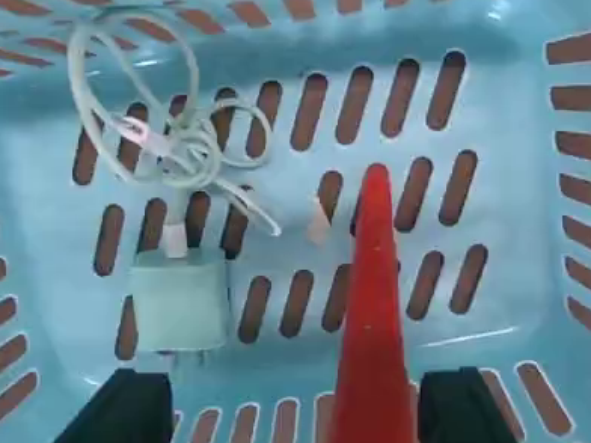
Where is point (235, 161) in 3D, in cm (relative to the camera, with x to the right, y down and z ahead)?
(-2.8, -2.9, 28.2)

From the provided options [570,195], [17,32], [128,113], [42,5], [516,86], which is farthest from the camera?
[128,113]

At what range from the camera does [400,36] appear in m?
0.267

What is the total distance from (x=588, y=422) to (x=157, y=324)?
19.0 centimetres

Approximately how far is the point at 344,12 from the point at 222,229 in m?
0.121

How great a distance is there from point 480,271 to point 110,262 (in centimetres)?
18.6

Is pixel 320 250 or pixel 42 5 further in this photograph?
pixel 320 250

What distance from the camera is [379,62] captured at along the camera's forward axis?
27.1 cm

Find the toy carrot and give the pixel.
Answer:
(373, 389)

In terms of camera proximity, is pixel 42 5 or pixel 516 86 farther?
pixel 516 86

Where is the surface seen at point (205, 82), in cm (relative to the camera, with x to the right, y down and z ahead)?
(-4.2, -6.7, 27.9)

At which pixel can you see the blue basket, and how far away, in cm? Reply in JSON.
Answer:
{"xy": [505, 184], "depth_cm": 27.7}

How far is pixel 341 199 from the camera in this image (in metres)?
0.286

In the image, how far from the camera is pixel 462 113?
27.3cm

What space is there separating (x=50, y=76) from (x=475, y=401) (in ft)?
0.791

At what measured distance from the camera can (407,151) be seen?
279 mm

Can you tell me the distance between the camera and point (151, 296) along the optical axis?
0.276 meters

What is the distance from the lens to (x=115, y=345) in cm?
31.1

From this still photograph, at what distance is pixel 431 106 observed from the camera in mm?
273
